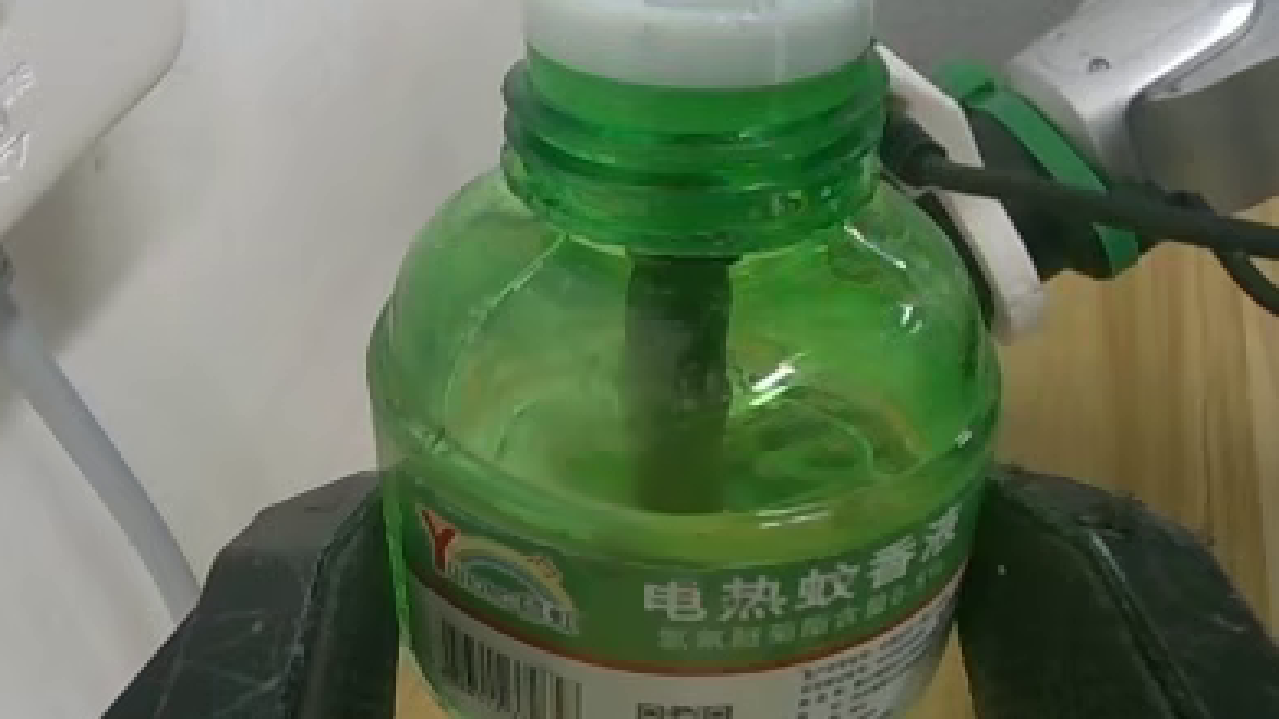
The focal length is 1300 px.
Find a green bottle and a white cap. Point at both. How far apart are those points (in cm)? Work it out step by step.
Green bottle: pixel (731, 645), depth ≈ 8.1 cm
White cap: pixel (590, 21), depth ≈ 7.3 cm
Offset across the image ≈ 3.8 cm
Depth offset = 8.1 - 7.3 = 0.8 cm
Straight-line distance = √(offset across the image² + depth offset²) = √(3.8² + 0.8²) = 3.9 cm
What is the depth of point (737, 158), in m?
0.07
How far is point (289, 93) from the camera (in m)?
0.25
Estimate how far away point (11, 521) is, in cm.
20.7
